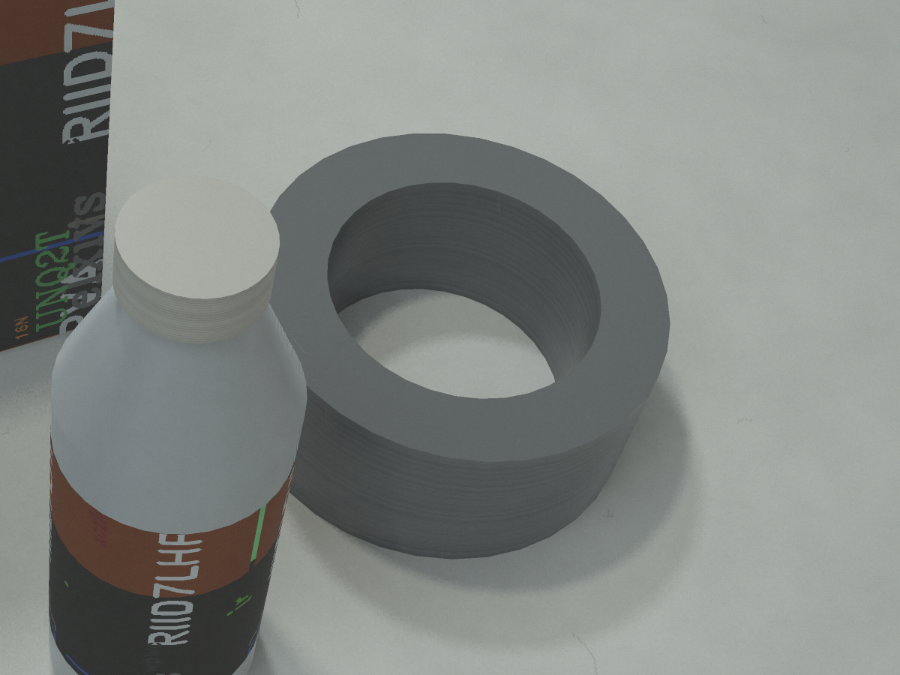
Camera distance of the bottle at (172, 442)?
31.9 cm.
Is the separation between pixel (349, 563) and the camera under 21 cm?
No.
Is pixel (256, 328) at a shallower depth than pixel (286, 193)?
Yes.
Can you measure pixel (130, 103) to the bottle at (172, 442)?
24.3 cm.
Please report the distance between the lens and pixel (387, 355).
49.4 cm.
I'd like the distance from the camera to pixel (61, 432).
33.1 cm.
